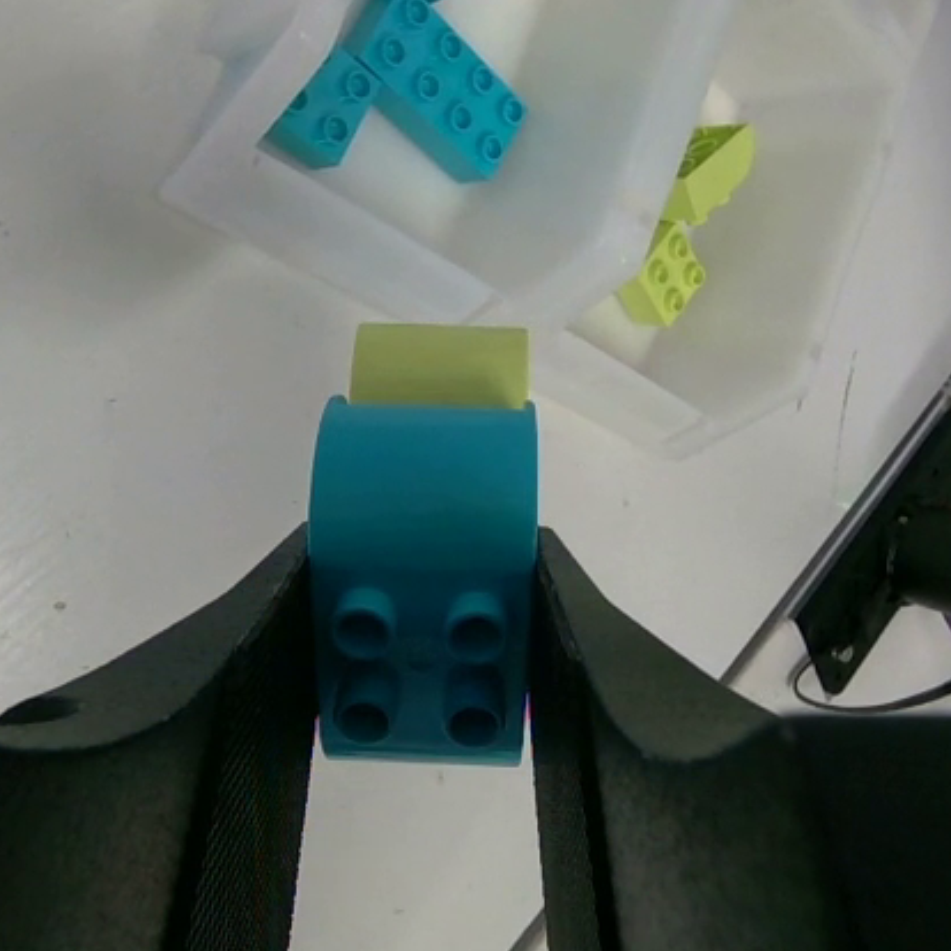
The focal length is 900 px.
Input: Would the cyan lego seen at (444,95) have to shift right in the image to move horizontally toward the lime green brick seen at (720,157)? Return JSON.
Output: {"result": "yes"}
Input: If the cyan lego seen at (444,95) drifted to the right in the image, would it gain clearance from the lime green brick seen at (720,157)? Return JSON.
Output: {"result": "no"}
